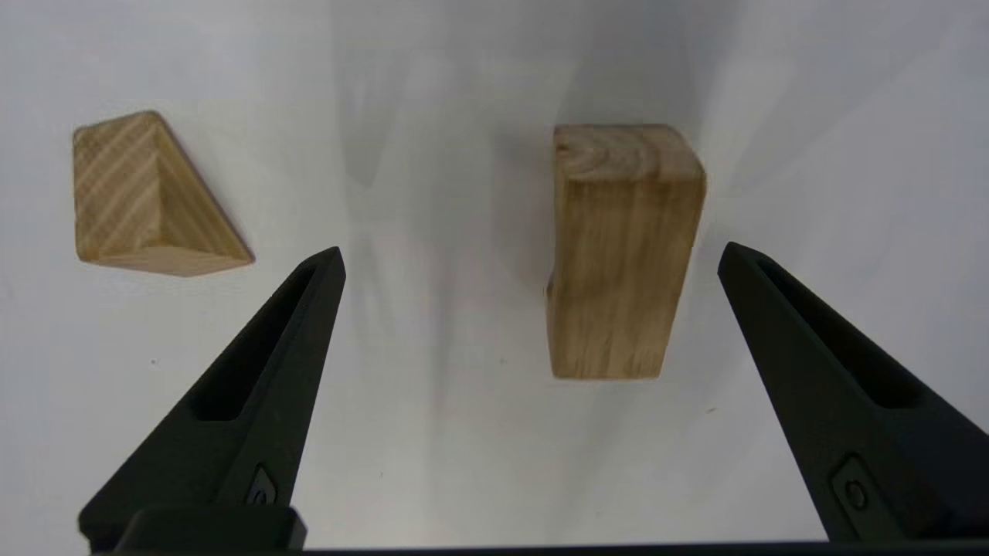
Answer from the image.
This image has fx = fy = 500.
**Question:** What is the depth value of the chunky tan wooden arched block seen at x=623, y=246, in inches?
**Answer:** About 4.3 in from the camera.

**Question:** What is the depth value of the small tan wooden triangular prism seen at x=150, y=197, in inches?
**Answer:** About 4.8 in from the camera.

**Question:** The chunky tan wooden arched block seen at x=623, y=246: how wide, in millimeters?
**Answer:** Probably around 30 mm.

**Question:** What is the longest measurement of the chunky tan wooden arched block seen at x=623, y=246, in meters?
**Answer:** It's 0.066 m long.

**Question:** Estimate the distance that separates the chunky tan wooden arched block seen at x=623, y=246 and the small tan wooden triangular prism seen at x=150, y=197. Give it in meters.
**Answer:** Just about 0.114 m.

